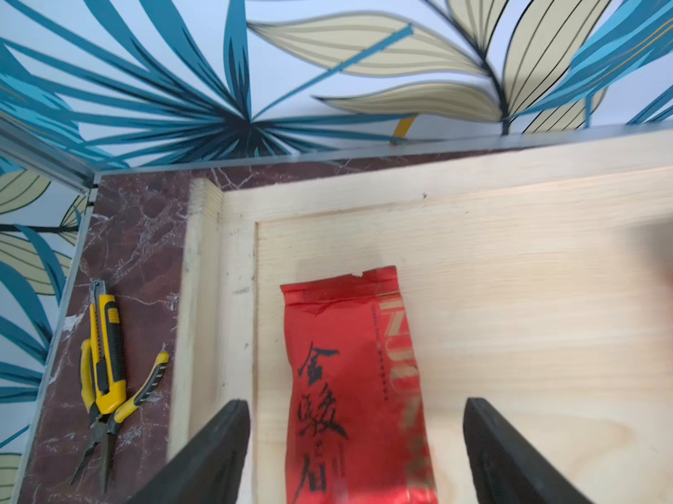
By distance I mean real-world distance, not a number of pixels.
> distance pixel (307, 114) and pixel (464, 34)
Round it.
8 inches
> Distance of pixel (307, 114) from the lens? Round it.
15 inches
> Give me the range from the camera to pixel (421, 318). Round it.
5 inches
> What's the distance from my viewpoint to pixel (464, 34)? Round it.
11 inches
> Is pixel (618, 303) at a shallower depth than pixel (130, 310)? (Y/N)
Y
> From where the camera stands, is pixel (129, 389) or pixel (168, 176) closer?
Pixel (129, 389)
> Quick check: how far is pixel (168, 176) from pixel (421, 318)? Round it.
18 inches
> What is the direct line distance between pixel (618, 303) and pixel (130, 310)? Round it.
19 inches
